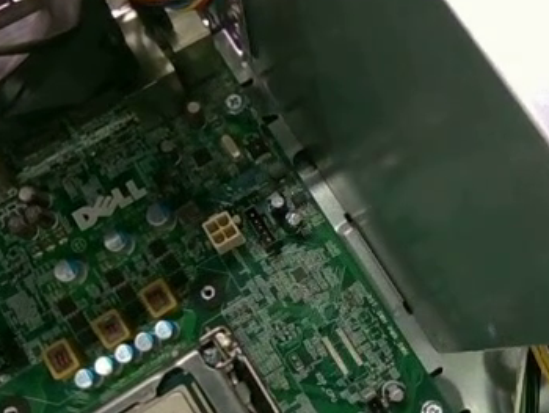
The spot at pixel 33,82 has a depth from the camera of 18 cm.
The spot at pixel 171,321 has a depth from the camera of 22 cm.
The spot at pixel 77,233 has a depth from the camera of 23 cm.
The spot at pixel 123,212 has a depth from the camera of 23 cm.
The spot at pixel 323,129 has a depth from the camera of 20 cm.
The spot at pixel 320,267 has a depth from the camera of 22 cm.
